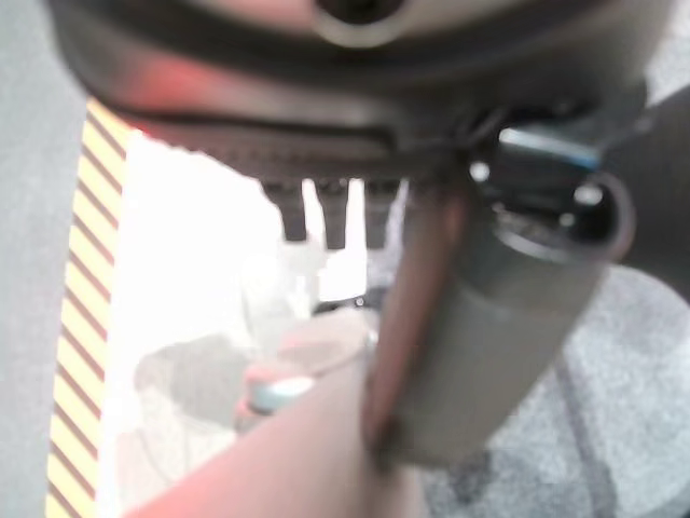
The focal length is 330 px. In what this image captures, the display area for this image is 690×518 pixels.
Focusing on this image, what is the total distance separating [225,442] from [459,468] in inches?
14.21

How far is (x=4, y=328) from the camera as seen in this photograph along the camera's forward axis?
49.8cm

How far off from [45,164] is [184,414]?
0.459m

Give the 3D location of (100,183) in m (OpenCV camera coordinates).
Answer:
(-0.417, -0.144, 0.525)

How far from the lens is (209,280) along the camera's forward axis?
51.9cm

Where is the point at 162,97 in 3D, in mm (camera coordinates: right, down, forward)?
(-29, -26, 47)

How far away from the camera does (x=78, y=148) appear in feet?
1.726

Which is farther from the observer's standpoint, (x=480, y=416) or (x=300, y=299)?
(x=300, y=299)

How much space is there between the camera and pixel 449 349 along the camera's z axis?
0.062 metres

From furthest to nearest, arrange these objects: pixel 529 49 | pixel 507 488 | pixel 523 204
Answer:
pixel 507 488 > pixel 523 204 > pixel 529 49

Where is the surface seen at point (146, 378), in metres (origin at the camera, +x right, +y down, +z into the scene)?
(-0.330, 0.161, 0.505)

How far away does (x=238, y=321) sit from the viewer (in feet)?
1.689

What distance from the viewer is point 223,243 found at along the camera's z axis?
524 millimetres

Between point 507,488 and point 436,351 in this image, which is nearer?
point 436,351

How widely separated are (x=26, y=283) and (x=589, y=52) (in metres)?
0.723

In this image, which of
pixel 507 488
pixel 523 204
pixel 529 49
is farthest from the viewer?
pixel 507 488

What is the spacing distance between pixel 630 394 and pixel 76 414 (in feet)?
2.882

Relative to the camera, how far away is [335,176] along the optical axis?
0.076 meters

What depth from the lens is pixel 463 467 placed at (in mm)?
505

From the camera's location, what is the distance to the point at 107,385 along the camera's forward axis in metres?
0.502

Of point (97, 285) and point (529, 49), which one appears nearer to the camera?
point (529, 49)

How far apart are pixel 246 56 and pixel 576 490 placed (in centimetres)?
70.1

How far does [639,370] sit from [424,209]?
67.8 centimetres
